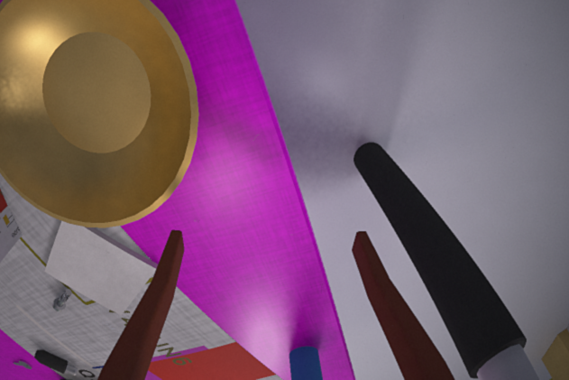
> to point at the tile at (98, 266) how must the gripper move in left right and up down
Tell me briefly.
11.5 cm left and 5.9 cm down, roughly.
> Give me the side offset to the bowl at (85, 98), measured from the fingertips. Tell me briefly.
Should be 9.4 cm left.
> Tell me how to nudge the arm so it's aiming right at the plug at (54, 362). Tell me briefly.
Shift it 22.9 cm left and 21.9 cm down.
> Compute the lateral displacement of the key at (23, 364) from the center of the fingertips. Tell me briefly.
About 31.4 cm left.
